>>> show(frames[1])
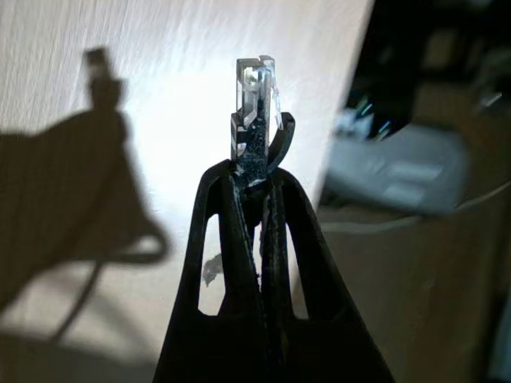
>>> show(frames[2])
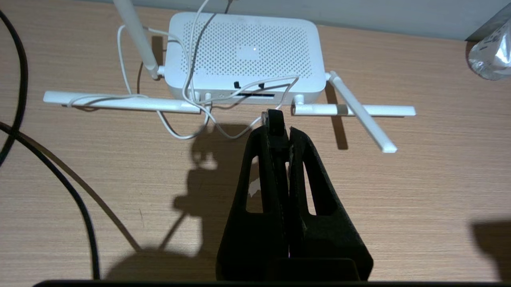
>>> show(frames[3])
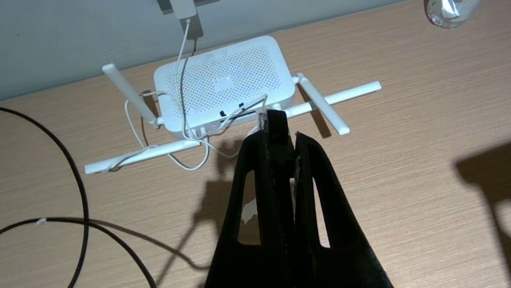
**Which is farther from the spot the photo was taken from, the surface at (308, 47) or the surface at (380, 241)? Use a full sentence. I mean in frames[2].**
Out of the surface at (308, 47) and the surface at (380, 241), the one further from the camera is the surface at (308, 47).

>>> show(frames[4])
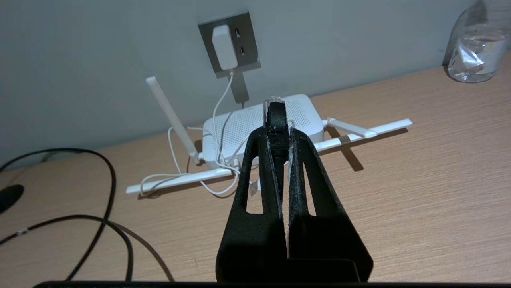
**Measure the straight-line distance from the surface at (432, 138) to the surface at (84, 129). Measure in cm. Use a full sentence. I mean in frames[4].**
The surface at (432, 138) and the surface at (84, 129) are 62.7 centimeters apart.

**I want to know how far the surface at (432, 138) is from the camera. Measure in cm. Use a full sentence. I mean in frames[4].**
The camera's distance to the surface at (432, 138) comes out to 37.4 centimeters.

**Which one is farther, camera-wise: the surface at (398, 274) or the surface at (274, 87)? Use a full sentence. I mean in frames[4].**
Between the surface at (398, 274) and the surface at (274, 87), the greater distance from the camera belongs to the surface at (274, 87).

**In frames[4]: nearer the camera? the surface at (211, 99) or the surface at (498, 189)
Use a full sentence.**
For the surface at (211, 99) versus the surface at (498, 189), closer to the camera is the surface at (498, 189).

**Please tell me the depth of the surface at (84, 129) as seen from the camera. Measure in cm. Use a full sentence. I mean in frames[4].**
The surface at (84, 129) has a depth from the camera of 52.8 centimeters.

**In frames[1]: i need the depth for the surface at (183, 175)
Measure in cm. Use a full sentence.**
The camera is separated from the surface at (183, 175) by 21.7 centimeters.

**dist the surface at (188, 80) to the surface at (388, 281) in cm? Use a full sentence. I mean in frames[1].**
Between the surface at (188, 80) and the surface at (388, 281), the distance is 101.7 centimeters.

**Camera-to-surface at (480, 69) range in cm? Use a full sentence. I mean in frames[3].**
Seen from the camera, the surface at (480, 69) lies at a depth of 54.6 centimeters.

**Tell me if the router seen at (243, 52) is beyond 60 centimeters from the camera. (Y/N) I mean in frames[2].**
N

